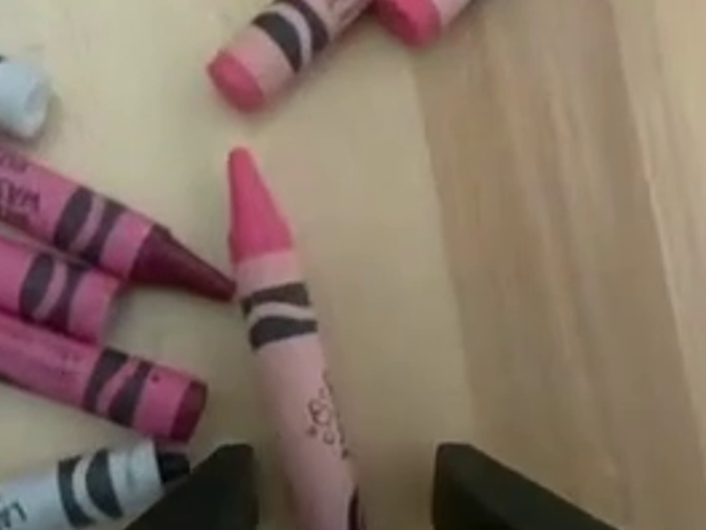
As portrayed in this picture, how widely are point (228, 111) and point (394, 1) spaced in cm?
2.4

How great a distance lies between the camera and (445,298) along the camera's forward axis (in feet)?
0.366

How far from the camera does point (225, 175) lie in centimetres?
11.0

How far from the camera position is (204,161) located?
0.361 feet

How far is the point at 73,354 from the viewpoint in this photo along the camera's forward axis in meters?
0.098

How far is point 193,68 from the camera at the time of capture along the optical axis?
0.366 feet

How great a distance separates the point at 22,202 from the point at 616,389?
7.7 centimetres

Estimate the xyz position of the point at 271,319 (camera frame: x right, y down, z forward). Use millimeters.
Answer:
(-10, 7, 103)

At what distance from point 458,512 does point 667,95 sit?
2.43 inches

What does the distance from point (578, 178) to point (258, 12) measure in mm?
47

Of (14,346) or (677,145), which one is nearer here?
(14,346)

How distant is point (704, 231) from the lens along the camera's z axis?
117mm

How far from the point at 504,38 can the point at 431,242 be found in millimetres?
28

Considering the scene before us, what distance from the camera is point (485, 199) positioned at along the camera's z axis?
11.4 centimetres

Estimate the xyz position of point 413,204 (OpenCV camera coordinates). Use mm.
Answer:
(7, -7, 113)

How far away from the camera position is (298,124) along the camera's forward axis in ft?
0.367

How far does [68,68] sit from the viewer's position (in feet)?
0.359

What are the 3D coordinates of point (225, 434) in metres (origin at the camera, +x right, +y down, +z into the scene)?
(-0.016, 0.021, 0.106)
